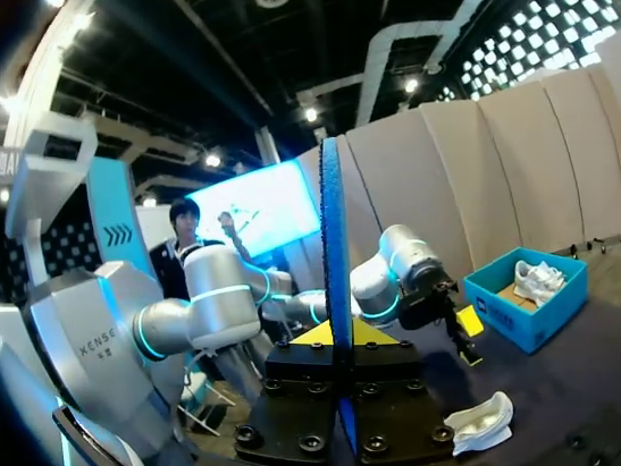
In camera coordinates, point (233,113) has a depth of 4.5 meters.
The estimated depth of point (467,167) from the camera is 1.7 meters.
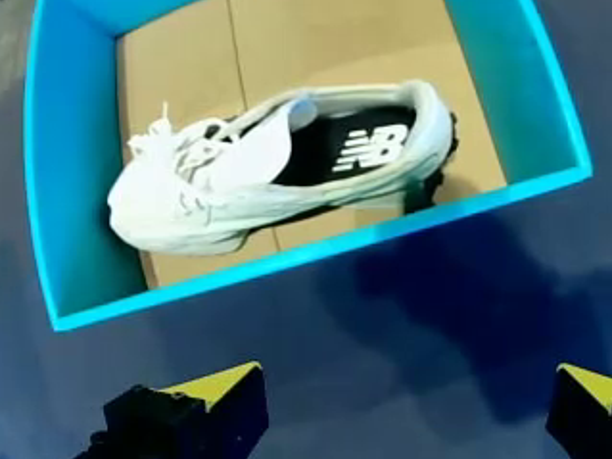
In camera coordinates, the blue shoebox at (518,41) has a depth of 0.2 meters.
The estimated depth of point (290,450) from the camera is 0.4 meters.
